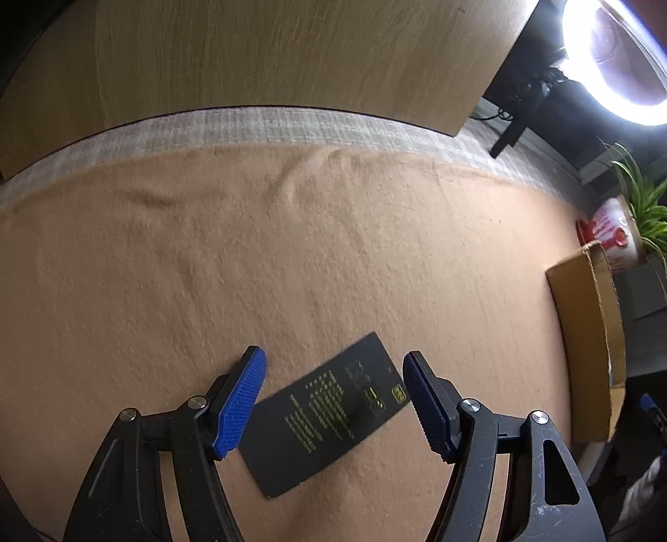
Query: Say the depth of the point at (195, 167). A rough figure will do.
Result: 14 centimetres.
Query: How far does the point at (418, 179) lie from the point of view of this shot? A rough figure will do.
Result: 20 centimetres.
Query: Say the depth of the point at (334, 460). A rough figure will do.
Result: 12 centimetres.
